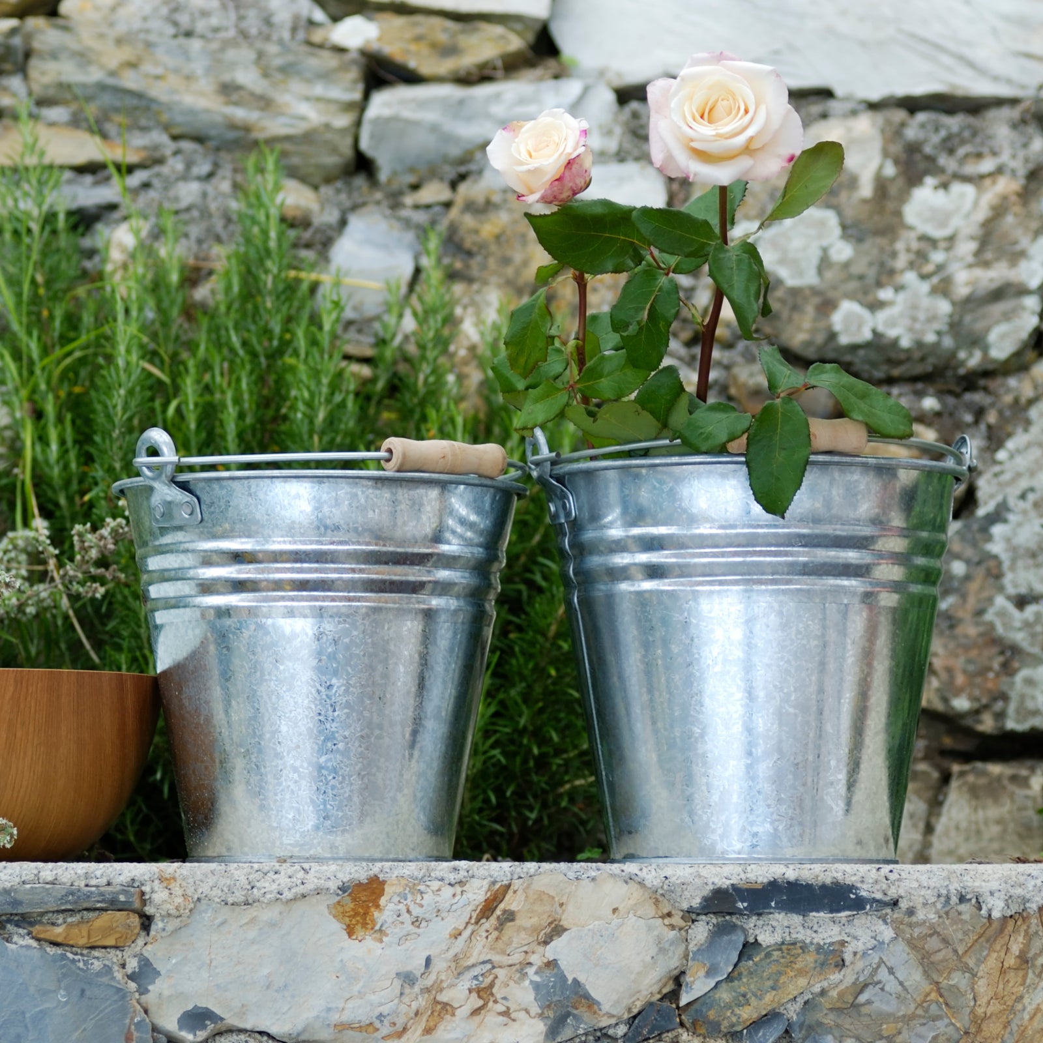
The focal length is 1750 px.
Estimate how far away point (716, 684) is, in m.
1.15
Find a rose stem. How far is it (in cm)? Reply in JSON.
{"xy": [714, 306], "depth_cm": 120.4}
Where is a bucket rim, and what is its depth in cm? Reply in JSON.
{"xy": [328, 474], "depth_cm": 115.3}
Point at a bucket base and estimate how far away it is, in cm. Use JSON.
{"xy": [751, 860], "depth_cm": 114.2}
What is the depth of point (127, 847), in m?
1.49
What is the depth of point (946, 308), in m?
1.68
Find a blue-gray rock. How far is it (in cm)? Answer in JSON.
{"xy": [208, 90], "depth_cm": 174.9}
